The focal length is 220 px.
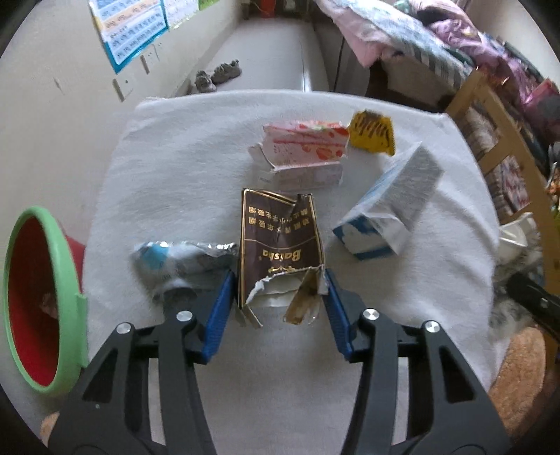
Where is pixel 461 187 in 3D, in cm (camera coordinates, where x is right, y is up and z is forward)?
(24.8, 4.5, 21.2)

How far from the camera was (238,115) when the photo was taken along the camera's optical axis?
22.5cm

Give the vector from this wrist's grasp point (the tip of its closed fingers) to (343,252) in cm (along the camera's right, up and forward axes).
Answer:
(5.4, 0.8, 4.3)

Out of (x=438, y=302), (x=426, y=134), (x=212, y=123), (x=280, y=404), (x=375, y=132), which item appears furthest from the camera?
(x=426, y=134)

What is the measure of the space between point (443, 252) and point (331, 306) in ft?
0.562

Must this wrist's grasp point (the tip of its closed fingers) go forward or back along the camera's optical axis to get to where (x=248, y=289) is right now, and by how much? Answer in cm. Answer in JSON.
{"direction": "back", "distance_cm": 3.1}

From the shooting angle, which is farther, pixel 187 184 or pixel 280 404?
pixel 187 184

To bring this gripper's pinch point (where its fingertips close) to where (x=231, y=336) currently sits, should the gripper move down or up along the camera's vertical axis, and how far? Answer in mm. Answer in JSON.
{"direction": "down", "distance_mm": 53}

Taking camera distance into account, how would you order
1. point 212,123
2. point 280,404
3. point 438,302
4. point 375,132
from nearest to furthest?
point 280,404 → point 438,302 → point 375,132 → point 212,123

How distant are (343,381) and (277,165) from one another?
189 mm

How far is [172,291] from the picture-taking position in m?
0.121

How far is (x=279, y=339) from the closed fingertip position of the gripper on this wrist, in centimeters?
5.7

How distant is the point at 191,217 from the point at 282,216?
0.093 m

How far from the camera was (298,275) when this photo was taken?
10.6cm

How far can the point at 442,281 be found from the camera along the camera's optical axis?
165 millimetres

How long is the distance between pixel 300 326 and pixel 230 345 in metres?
0.056

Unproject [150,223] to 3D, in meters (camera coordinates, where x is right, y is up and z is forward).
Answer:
(-0.118, -0.003, 0.173)

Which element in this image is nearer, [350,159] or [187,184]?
[187,184]

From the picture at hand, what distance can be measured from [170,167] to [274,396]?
9.03 inches

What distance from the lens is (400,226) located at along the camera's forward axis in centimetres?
12.8

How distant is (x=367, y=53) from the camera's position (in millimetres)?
402

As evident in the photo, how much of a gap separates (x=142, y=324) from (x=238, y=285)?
117mm

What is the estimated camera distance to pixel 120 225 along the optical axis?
0.170 m

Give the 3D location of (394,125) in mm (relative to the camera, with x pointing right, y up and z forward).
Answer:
(155, 127, 239)

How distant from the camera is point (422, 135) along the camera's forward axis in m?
0.240

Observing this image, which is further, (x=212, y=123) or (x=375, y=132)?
(x=212, y=123)

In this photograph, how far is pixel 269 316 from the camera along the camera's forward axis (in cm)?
15.2
